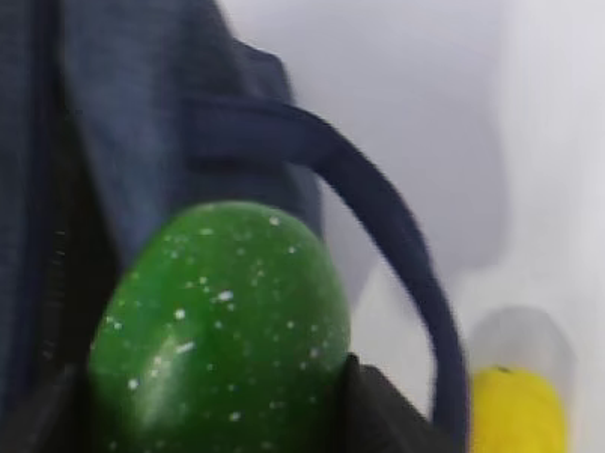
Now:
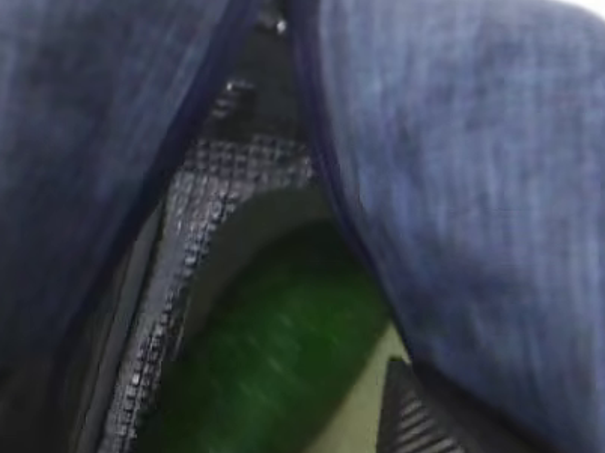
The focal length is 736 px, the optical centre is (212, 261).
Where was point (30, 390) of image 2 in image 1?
on the gripper
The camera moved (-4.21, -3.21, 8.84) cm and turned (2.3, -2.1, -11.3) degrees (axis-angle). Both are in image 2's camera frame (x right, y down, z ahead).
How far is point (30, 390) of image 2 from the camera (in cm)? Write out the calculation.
Match in image 1: it moves with the camera, so can't triangulate
Depth ~ 11.0 cm
